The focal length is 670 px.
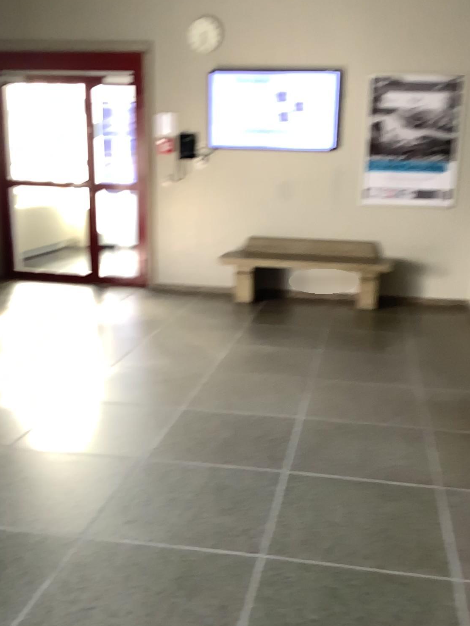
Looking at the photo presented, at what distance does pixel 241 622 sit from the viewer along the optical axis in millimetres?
2067

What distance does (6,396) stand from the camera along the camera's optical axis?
13.1 feet

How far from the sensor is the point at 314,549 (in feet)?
8.03

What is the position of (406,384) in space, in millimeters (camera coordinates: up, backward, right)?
(-454, -4246, 1094)

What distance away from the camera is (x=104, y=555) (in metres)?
2.41

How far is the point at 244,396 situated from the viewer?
396cm

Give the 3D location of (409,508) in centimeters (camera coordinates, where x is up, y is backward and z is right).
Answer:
(-81, -274, 72)

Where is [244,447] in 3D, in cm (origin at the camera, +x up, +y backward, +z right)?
(-66, -329, 5)

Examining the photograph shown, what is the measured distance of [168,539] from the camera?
2512 mm

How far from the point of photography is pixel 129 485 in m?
2.92

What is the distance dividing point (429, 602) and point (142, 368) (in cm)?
269

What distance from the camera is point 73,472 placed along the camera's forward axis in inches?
120

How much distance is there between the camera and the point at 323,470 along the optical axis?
3.07 m
